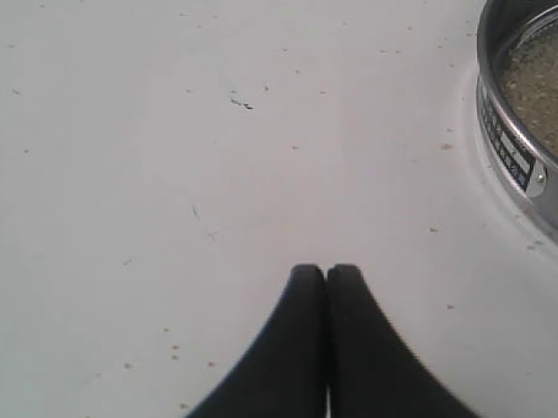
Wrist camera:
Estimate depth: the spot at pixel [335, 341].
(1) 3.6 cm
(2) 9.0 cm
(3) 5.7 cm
2
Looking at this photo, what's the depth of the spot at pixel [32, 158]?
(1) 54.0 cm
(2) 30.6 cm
2
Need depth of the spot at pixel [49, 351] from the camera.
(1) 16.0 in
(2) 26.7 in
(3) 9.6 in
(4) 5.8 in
3
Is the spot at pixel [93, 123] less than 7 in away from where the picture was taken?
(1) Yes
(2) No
2
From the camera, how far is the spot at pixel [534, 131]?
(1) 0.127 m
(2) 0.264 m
2
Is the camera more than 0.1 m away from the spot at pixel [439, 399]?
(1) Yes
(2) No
2
